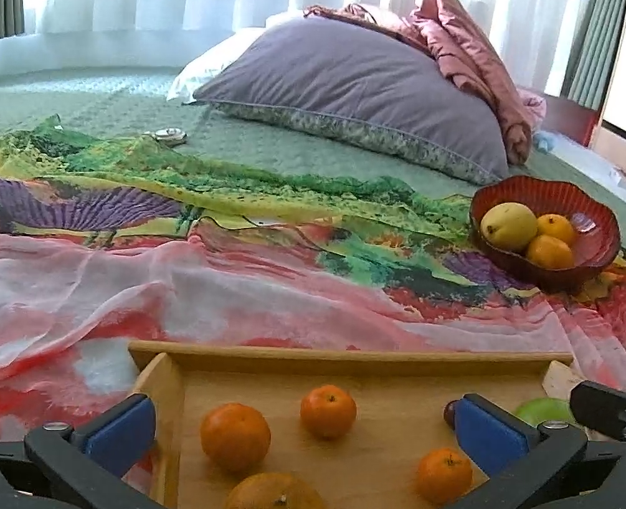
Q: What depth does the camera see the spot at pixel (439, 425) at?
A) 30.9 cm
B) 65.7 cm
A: A
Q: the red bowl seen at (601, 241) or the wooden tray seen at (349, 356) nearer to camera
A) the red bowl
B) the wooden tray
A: B
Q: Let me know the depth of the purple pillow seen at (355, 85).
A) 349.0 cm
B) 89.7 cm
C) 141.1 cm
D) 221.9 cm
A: B
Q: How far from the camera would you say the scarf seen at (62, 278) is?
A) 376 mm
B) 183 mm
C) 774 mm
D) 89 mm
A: A
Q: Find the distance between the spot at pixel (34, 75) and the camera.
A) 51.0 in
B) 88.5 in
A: A
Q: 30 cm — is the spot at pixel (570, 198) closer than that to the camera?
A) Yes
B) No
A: B
